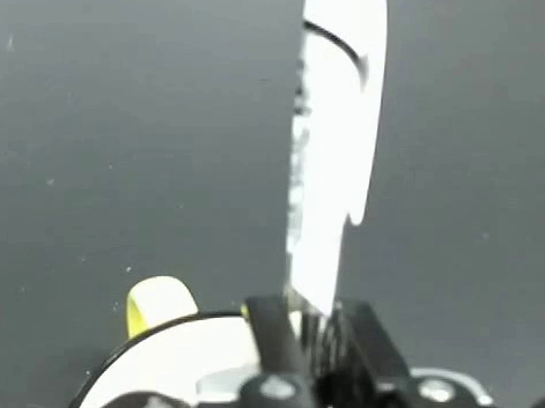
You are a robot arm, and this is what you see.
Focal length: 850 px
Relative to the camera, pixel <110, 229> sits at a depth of 14 in.
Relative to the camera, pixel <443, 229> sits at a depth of 15 in.
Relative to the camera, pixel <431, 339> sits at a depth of 13 in.
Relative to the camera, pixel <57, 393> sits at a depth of 12 in.
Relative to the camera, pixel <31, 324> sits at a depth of 13 in.
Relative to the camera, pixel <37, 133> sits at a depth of 15 in.
